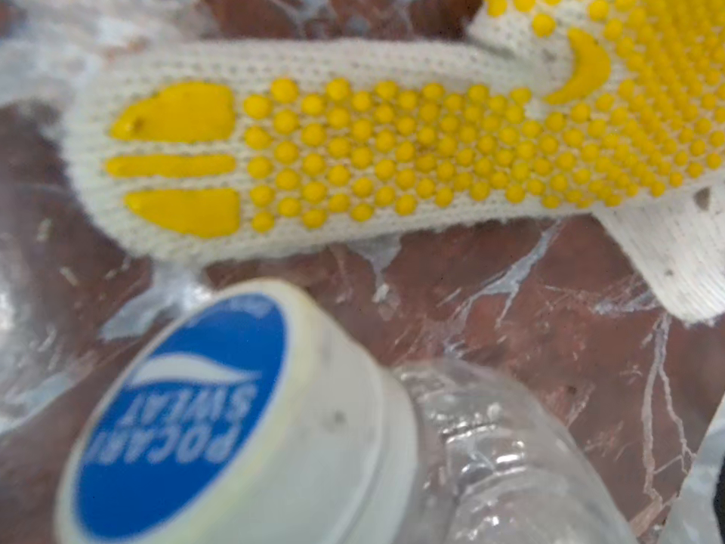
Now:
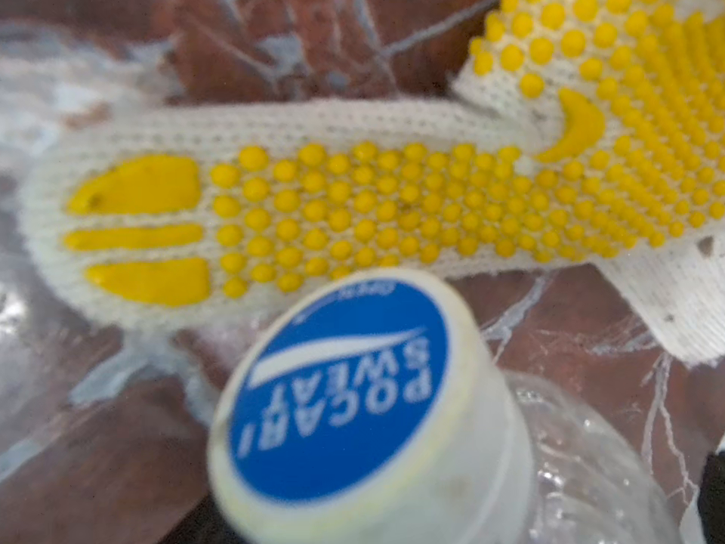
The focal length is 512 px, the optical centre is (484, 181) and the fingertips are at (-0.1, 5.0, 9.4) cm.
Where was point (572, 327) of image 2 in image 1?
[575, 284]
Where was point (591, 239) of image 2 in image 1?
[596, 184]
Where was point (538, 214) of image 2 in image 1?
[546, 158]
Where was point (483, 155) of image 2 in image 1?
[496, 97]
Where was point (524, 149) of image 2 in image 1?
[534, 91]
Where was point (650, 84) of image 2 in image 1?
[652, 28]
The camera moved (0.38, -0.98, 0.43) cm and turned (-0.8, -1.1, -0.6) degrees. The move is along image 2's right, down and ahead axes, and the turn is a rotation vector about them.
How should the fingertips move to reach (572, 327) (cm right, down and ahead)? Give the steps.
Same point in image 1: (575, 284)
Lens distortion: small
Without the rotation = (575, 284) rotated by (0.8, 1.1, 0.6) degrees = (584, 278)
Disparity in y = 278 − 327 = -49 px
Pixels from centre = 278 − 181 = 97 px
Depth = (focal length × move down − pixels from centre × move ahead) ÷ disparity = (512 × (-0.98) − 97 × 0.43) ÷ (-49) = (-501.76 − 41.71) ÷ (-49) = -543.47 ÷ (-49) = 11.1 cm
Right of the camera ≈ 1.9 cm
Down from the camera ≈ 3.0 cm
Offset = (right, down, depth) − fingertips = (1.9, 3.0, 11.1) − (-0.1, 5.0, 9.4) = (2.0, -2.0, 1.7) cm
If I closed now, would that point be between the fingertips? no
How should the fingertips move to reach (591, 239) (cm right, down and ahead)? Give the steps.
Same point in image 1: (596, 184)
Lens distortion: small
Without the rotation = (596, 184) rotated by (0.8, 1.1, 0.6) degrees = (606, 178)
Disparity in y = 178 − 239 = -61 px
Pixels from centre = 178 − 181 = -3 px
Depth = (focal length × move down − pixels from centre × move ahead) ÷ disparity = (512 × (-0.98) − (-3) × 0.43) ÷ (-61) = (-501.76 − (-1.29)) ÷ (-61) = -500.47 ÷ (-61) = 8.2 cm
Right of the camera = (x − centre x) × depth ÷ focal length = (591 − 484) × 8.2 ÷ 512 = 1.7 cm
Down from the camera = (y − centre y) × depth ÷ focal length = (239 − 181) × 8.2 ÷ 512 = 0.9 cm
Offset = (right, down, depth) − fingertips = (1.7, 0.9, 8.2) − (-0.1, 5.0, 9.4) = (1.8, -4.1, -1.2) cm
If I closed now, would that point be between the fingertips? no
